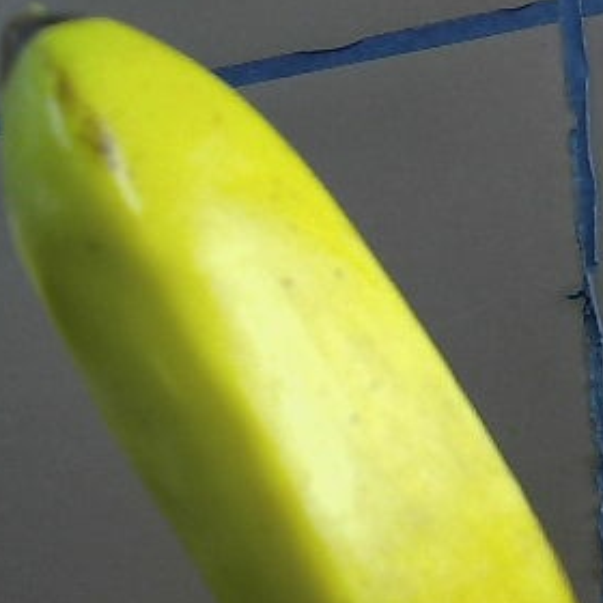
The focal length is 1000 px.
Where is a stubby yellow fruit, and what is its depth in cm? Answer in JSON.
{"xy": [315, 453], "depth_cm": 9.9}
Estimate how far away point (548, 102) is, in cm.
38.1
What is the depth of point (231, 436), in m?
0.096
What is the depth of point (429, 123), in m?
0.395
